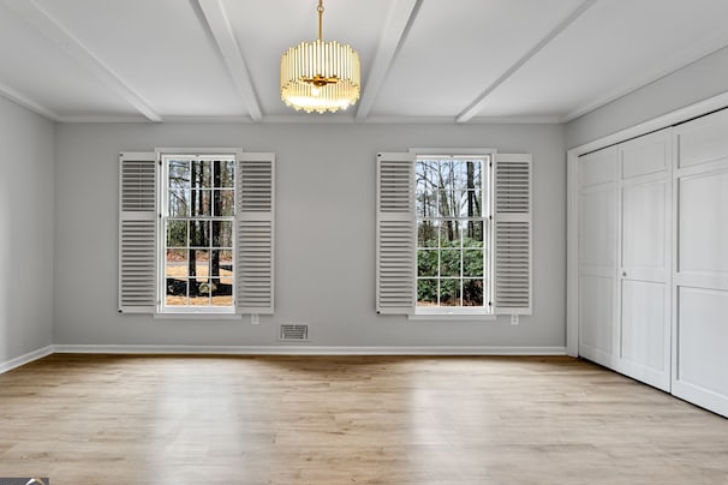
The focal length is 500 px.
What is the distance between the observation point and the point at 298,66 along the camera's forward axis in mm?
2988

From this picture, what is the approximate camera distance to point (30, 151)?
16.8 feet

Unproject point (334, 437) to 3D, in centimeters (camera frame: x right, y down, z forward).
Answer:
(-19, 123, 315)

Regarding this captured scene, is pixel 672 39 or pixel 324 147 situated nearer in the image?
pixel 672 39

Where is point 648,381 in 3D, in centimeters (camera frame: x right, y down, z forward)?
(250, 122, 445)

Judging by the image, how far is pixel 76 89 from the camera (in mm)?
4571

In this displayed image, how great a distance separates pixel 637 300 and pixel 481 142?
233cm

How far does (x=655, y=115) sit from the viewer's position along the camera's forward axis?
4.23 m

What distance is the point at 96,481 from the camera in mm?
2519

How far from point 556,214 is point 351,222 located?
7.63 ft

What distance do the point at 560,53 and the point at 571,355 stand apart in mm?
3343

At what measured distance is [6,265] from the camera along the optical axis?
4765mm

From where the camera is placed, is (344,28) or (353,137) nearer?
(344,28)

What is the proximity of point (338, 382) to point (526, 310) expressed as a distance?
95.3 inches

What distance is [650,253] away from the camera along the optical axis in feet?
14.5

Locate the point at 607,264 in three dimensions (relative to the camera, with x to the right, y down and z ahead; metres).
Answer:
(2.42, 0.22, 5.04)

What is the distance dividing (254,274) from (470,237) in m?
2.49

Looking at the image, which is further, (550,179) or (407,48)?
(550,179)

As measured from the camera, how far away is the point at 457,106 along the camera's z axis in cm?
519

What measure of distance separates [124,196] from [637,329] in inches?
212

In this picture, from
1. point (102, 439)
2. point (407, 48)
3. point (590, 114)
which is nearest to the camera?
point (102, 439)

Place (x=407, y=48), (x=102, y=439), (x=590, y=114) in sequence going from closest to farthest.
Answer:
(x=102, y=439) → (x=407, y=48) → (x=590, y=114)

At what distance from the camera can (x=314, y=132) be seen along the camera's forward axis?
223 inches
